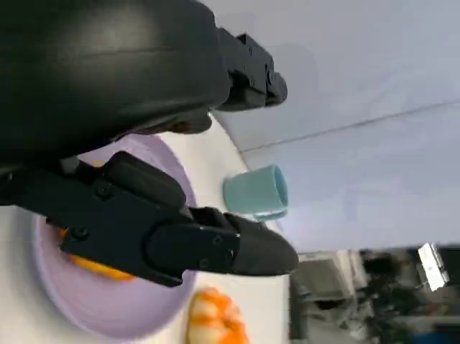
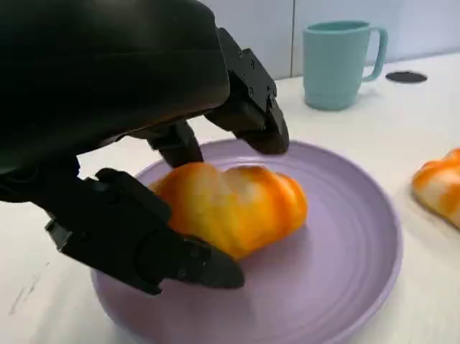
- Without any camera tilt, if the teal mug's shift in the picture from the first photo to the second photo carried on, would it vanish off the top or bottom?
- top
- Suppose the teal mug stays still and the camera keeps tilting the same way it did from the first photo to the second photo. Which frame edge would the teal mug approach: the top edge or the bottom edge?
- the top edge
